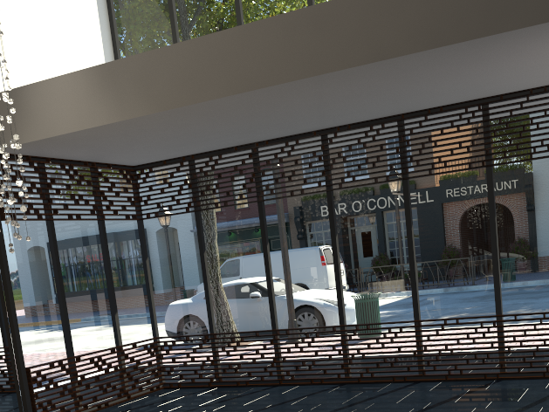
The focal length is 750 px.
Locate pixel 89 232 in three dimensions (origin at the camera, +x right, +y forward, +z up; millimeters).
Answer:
(-2127, 8851, -319)

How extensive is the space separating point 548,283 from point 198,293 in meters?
4.11

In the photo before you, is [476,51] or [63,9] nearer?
[476,51]

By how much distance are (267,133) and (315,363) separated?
2.60 m

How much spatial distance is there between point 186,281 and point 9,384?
8.69ft

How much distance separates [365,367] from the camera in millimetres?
8172

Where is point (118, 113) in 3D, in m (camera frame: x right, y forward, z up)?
(-1.35, 6.91, 0.77)

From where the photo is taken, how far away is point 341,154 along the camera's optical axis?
844 cm

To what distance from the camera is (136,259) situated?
953 cm

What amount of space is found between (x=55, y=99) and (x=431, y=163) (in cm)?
367

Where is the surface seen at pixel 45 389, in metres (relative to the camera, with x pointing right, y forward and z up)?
(-2.39, 7.68, -1.89)

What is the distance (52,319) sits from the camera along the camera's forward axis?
26.5ft

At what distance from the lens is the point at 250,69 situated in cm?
631

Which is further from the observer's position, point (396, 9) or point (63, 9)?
point (63, 9)

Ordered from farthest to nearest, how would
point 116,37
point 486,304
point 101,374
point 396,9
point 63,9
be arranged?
point 116,37, point 63,9, point 101,374, point 486,304, point 396,9

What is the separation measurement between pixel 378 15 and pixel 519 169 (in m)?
2.60

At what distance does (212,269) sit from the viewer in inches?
362

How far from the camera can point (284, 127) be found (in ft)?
26.5

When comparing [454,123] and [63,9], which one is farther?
[63,9]

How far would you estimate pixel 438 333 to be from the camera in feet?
25.8

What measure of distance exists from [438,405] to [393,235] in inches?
84.3

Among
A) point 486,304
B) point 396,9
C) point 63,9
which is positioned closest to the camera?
point 396,9

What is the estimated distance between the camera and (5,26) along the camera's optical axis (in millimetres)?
8295
